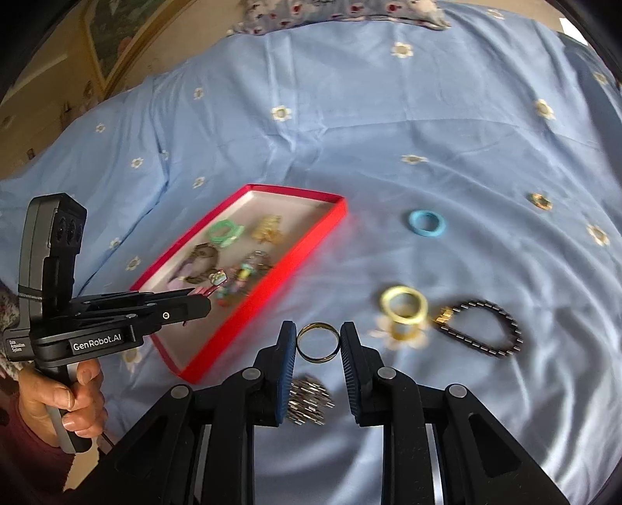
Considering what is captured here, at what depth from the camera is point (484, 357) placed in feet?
0.450

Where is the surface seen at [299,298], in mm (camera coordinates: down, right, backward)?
(31, -16, -234)

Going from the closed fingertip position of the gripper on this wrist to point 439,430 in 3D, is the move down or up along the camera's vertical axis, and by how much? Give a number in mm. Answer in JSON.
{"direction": "down", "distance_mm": 18}

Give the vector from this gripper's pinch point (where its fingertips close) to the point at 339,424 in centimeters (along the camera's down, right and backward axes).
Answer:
(6.9, 1.4, -0.7)

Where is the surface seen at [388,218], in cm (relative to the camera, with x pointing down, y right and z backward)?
(-6.0, 8.9, -28.0)

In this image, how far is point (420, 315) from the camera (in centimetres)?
18.1

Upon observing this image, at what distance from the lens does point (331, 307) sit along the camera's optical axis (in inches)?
8.52

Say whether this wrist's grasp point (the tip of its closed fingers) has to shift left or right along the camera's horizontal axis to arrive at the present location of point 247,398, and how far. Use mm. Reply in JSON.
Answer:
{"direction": "left", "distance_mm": 24}

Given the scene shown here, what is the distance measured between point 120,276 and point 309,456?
576mm

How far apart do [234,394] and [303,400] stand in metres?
0.105

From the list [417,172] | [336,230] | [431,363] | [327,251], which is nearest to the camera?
[431,363]

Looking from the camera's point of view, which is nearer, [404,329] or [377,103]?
[404,329]

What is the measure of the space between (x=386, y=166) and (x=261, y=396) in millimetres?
382

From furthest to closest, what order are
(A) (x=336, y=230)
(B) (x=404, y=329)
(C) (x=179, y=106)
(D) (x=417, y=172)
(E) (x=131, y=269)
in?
(C) (x=179, y=106)
(E) (x=131, y=269)
(D) (x=417, y=172)
(A) (x=336, y=230)
(B) (x=404, y=329)

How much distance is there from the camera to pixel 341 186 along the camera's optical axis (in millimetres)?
353

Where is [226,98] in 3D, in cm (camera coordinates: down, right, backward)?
(-46.3, -24.8, -50.4)

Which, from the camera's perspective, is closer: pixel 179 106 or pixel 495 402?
pixel 495 402

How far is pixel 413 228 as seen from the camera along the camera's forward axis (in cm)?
25.1

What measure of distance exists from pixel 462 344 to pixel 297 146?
1.660ft

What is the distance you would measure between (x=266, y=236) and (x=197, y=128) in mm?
581

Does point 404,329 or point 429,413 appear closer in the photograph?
point 429,413

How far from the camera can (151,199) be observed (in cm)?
67.9

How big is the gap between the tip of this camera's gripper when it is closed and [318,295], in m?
0.103

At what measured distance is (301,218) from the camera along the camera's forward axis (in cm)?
33.5

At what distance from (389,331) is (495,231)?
0.158 metres

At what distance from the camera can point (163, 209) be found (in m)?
0.626

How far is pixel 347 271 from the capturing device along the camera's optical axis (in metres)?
0.243
